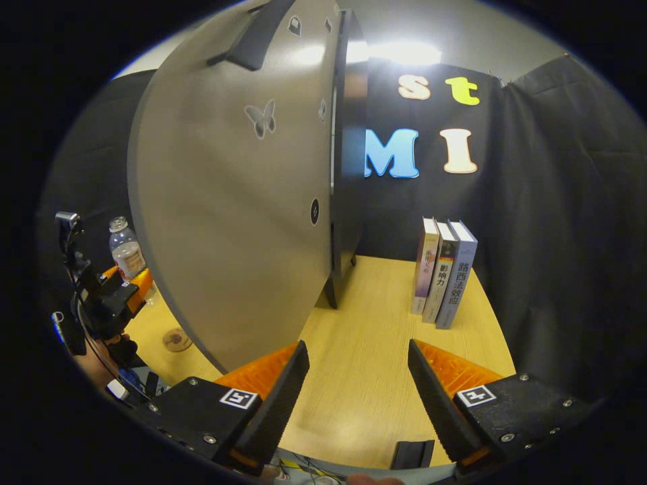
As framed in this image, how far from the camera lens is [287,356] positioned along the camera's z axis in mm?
122

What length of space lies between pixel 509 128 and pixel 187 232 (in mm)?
1205

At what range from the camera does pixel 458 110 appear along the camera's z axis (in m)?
0.722

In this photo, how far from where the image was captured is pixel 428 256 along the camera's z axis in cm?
39.4

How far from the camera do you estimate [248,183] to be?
0.523ft

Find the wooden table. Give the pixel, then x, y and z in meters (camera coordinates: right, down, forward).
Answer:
[368,337], at (0.090, 0.227, 0.404)

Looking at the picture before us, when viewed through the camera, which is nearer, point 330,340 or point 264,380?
point 264,380

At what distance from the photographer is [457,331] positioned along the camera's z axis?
368 mm

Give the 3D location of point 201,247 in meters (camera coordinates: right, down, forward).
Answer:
(-0.078, 0.003, 0.121)

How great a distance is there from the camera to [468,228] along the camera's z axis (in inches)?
30.62

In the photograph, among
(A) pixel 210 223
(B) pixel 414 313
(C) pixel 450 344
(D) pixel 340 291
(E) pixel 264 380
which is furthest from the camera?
(D) pixel 340 291

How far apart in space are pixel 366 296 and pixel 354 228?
21.0cm

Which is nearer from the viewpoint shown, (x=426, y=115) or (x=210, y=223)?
(x=210, y=223)

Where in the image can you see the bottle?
(127,252)

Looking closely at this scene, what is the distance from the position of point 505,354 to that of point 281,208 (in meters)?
0.512

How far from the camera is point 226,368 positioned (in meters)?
0.133

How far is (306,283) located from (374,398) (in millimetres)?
252

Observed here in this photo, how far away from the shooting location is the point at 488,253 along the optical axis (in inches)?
28.81

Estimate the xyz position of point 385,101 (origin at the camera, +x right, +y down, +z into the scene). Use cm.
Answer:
(27.7, -82.0, 83.3)
